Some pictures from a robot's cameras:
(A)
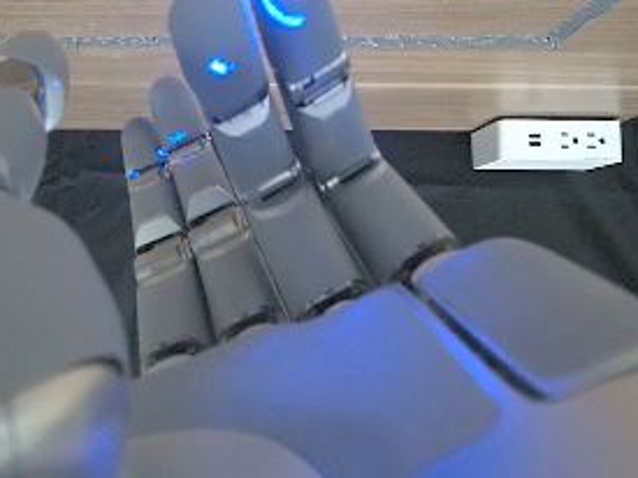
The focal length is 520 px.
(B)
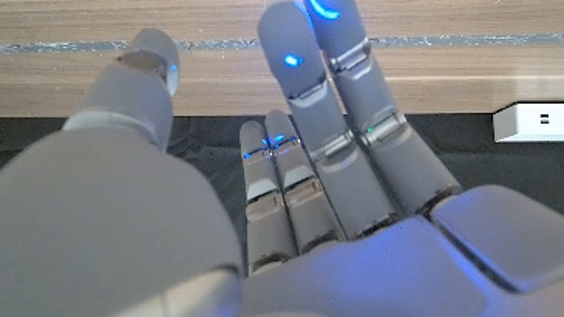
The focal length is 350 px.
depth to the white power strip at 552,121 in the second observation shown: 47.0 cm
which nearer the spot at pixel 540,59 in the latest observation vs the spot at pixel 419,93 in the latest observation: The spot at pixel 540,59 in the latest observation
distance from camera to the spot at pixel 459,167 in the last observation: 53.9 cm
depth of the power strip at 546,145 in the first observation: 62.1 cm
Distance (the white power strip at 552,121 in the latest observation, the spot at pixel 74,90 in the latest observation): 66.0 cm
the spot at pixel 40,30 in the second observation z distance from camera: 31.7 cm
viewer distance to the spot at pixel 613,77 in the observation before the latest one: 50.0 cm
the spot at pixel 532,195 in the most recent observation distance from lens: 51.5 cm
